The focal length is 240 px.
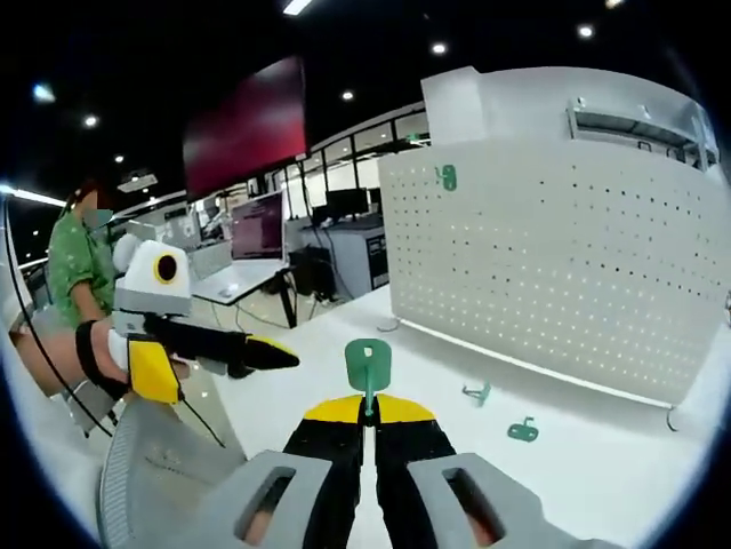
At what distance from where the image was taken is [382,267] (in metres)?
2.518

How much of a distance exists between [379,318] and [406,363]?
0.186m

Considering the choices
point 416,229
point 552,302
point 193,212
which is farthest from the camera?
point 193,212

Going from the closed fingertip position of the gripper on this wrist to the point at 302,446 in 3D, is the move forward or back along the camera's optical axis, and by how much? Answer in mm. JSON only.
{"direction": "back", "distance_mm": 67}

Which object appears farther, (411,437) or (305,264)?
(305,264)

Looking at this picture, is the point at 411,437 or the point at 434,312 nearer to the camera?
the point at 411,437

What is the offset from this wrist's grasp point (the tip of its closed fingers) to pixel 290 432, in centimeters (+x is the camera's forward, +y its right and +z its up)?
(16.5, -12.7, -16.4)

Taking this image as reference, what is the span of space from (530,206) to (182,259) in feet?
1.405

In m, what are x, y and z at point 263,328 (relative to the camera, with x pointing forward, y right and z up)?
(2.178, -1.037, -0.446)

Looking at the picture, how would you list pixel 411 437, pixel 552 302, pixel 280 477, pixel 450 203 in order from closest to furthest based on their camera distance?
pixel 280 477 → pixel 411 437 → pixel 552 302 → pixel 450 203

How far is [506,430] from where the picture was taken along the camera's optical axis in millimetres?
246

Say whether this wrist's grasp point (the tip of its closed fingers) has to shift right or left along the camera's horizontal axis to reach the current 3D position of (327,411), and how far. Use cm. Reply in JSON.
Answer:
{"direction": "left", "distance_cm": 2.8}

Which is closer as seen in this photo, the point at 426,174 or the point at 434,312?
the point at 426,174

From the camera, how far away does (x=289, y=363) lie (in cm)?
18.9

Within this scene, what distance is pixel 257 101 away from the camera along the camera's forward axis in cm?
50.2

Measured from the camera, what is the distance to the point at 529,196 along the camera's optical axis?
0.898ft

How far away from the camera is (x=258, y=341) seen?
0.612 ft

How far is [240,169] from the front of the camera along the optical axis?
0.603 meters

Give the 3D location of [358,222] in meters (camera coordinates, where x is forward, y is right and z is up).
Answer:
(2.861, -0.136, 0.735)

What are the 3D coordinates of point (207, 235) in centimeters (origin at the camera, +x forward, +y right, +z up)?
(401.8, -326.9, 97.2)

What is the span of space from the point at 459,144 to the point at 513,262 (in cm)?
20.6

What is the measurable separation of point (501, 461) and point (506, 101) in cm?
306.7

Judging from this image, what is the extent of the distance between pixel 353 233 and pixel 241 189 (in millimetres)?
3520

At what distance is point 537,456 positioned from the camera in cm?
18.9

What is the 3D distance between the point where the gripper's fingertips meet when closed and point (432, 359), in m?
0.329

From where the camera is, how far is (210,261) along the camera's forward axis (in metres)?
3.386

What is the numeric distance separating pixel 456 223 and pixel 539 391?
318 millimetres
